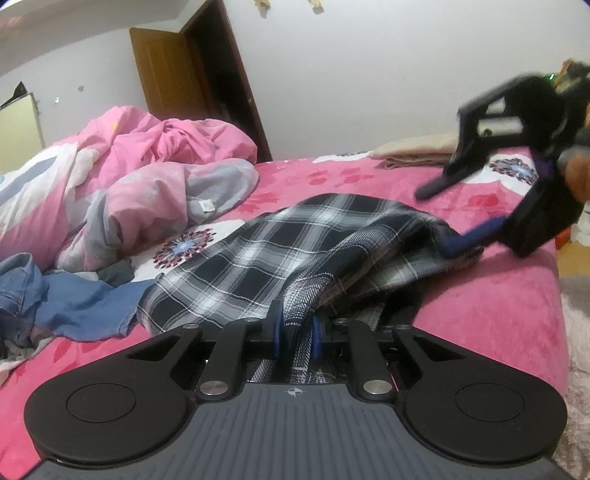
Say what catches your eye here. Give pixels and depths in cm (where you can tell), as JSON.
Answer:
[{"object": "pink bed cover", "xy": [479, 307], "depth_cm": 16.0}, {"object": "black-and-white plaid garment", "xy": [280, 244], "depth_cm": 25.9}, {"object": "blue denim garment", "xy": [63, 307], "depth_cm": 32.3}, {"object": "crumpled pink quilt", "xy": [122, 174]}]

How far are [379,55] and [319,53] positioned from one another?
1.262 ft

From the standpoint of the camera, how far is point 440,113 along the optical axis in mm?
1118

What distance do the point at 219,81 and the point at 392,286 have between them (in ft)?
8.626

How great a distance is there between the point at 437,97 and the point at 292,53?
931mm

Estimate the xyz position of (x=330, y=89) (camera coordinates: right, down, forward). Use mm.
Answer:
(192, -906, 1442)

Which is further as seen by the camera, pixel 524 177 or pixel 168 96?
pixel 168 96

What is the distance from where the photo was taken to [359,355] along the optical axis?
7.7cm

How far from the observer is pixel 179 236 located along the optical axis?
1.712 feet

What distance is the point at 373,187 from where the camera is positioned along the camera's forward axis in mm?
470

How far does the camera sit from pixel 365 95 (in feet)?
4.352

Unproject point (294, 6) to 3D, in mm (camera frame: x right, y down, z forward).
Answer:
(-20, -1448, 1228)

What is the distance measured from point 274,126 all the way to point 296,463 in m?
2.055

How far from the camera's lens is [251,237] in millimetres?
289

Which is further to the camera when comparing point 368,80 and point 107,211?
point 368,80

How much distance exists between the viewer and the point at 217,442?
4.3 centimetres

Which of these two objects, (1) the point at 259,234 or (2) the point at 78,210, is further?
(2) the point at 78,210

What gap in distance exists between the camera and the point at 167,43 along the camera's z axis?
177.4 cm
